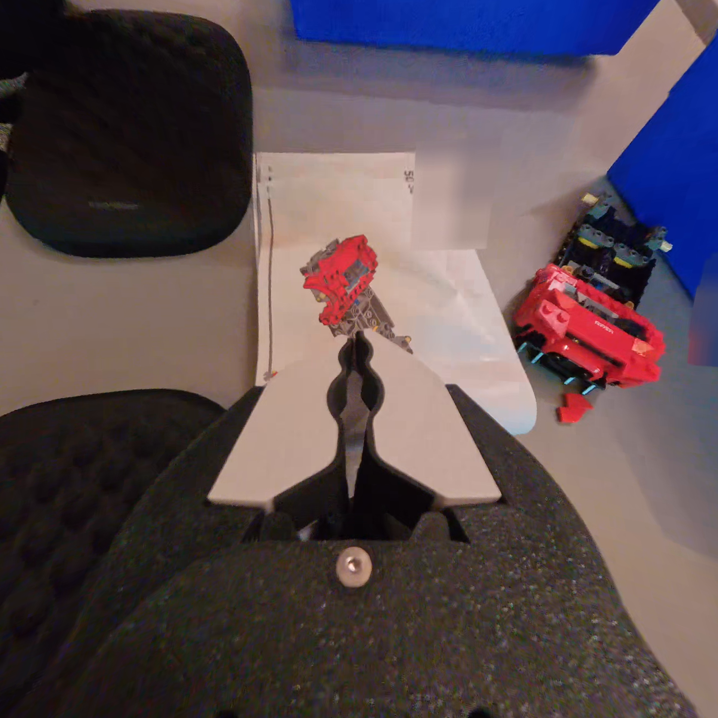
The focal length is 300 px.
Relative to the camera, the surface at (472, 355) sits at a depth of 15.8 centimetres.
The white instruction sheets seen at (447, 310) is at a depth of 16.8 centimetres.
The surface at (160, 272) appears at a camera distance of 16.9 centimetres.
